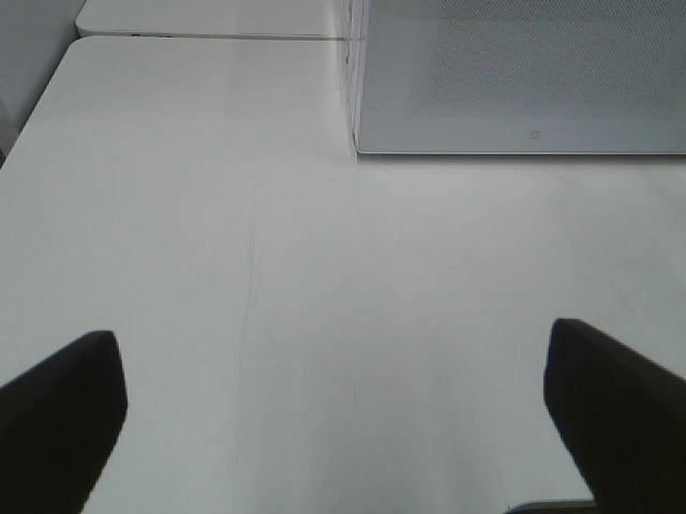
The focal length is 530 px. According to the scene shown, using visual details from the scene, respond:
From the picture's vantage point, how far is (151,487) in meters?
0.329

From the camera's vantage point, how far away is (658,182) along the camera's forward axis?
1.695 ft

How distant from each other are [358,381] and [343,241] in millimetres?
133

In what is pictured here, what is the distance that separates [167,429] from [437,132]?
1.130ft

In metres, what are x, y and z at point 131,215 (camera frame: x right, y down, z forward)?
(-0.191, -0.016, 0.483)

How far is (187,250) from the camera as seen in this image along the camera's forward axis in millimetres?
457

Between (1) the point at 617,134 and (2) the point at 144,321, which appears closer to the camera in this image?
(2) the point at 144,321

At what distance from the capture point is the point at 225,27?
0.717 m

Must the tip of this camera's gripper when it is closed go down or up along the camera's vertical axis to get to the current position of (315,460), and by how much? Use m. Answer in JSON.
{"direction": "down", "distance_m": 0.114}

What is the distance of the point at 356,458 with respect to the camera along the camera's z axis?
0.342m

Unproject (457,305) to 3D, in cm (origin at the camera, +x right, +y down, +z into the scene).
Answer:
(9.2, 5.7, 42.2)

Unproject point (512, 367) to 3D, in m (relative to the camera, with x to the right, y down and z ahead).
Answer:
(0.125, 0.098, 0.387)

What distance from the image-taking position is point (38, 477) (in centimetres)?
8.9

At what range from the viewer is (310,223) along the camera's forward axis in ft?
1.575

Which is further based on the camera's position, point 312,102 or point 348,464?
point 312,102

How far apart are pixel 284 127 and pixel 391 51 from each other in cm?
16.9

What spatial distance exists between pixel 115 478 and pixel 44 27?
0.545 meters

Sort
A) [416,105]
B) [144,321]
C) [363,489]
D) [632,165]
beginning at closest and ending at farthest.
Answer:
[363,489]
[144,321]
[416,105]
[632,165]

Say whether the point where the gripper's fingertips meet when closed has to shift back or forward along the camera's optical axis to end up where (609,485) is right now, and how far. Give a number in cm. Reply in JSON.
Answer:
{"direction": "back", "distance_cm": 2.1}

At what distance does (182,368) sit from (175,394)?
0.064 ft

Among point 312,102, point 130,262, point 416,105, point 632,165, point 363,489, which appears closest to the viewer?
point 363,489

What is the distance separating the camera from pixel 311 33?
27.86 inches

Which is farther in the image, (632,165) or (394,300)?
(632,165)

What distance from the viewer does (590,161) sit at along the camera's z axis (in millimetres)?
538

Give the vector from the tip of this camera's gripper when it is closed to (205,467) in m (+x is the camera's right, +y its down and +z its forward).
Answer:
(-0.086, 0.116, 0.216)

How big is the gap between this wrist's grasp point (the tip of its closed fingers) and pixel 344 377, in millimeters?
268

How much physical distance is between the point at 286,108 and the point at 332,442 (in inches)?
14.85
